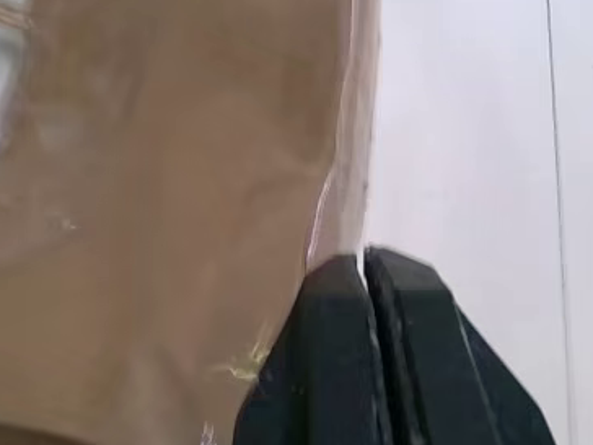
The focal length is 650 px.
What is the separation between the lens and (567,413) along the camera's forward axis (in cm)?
26.6

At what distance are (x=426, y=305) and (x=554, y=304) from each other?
0.234 meters

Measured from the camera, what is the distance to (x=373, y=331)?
7.2cm

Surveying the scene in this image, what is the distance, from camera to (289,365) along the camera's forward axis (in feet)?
0.229

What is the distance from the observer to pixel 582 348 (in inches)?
11.09

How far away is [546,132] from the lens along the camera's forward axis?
321 millimetres

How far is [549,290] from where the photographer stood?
285 mm

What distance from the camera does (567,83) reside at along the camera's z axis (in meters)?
0.341

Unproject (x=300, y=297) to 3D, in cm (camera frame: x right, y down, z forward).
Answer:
(0.1, 0.9, 7.6)

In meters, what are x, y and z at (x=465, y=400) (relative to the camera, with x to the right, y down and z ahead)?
(0.017, 0.018, 0.063)

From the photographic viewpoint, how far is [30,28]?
213 mm

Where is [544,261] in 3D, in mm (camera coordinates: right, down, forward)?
(113, 18, 290)

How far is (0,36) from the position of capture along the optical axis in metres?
0.215
